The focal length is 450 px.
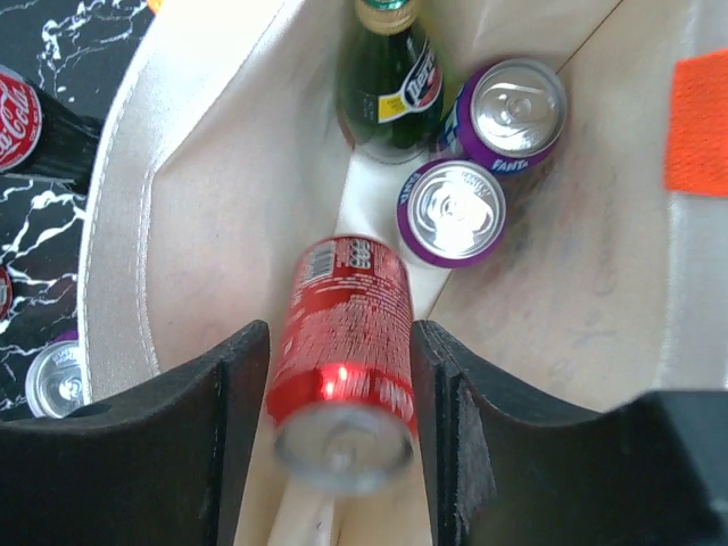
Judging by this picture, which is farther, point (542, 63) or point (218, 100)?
point (542, 63)

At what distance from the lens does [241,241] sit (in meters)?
0.200

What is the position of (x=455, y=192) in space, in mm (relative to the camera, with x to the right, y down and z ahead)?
(51, -48, 253)

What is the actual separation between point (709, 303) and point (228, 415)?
5.43 inches

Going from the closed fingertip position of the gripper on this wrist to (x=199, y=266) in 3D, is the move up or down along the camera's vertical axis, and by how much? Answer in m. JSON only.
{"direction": "up", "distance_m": 0.021}

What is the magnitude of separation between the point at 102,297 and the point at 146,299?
16mm

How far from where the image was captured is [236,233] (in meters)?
0.194

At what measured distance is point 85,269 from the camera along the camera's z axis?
12.7cm

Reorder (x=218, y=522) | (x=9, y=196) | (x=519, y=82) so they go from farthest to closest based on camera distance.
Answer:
(x=9, y=196) > (x=519, y=82) > (x=218, y=522)

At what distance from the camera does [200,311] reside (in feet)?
0.583

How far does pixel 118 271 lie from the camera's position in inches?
5.34

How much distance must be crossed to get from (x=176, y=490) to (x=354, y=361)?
96 millimetres

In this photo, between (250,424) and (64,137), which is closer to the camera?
(250,424)

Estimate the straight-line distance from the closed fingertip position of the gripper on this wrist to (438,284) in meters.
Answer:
0.223

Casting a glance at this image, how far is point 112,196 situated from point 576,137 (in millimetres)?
221

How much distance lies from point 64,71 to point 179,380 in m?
0.396

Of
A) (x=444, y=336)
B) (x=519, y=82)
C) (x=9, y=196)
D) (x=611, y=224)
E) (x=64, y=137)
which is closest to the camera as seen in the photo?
(x=444, y=336)

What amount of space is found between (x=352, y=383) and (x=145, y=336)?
7.1 cm

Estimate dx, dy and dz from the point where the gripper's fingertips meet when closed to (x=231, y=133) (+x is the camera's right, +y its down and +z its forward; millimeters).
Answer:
(-41, -70, 16)

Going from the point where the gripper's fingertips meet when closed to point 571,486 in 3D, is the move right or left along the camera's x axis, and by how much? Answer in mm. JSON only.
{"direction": "right", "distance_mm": 33}

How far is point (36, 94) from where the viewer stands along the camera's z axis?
0.255 metres

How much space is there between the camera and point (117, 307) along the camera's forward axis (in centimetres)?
13.6

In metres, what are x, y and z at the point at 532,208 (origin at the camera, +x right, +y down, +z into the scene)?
(0.105, -0.043, 0.279)

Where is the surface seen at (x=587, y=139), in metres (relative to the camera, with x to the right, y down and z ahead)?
(0.111, -0.069, 0.222)

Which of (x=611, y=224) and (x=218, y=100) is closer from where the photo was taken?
(x=218, y=100)

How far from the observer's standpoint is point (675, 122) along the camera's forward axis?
13.1 cm

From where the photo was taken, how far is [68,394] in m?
0.250
